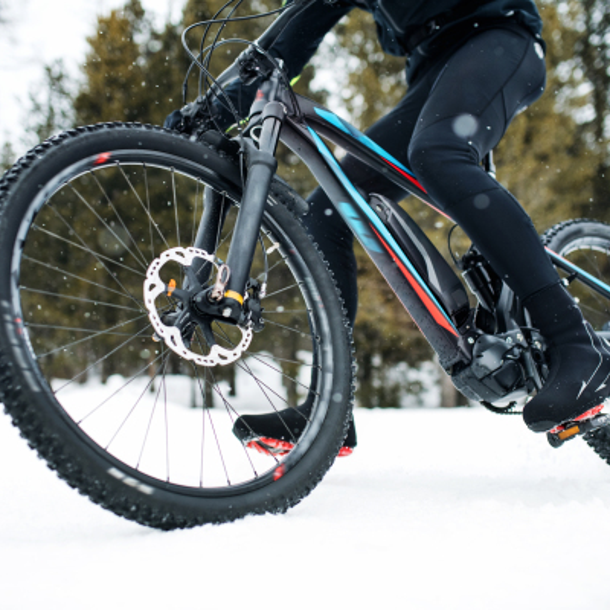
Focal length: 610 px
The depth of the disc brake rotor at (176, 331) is 40.2 inches.
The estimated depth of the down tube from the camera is 49.8 inches.
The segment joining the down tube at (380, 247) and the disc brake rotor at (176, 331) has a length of 18.8 inches.
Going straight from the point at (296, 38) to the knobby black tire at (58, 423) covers 37.9 inches.
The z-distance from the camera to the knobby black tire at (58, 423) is 32.4 inches.
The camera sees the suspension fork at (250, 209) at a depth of 42.0 inches.
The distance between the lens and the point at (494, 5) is 50.6 inches.
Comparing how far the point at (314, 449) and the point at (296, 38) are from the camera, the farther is the point at (296, 38).
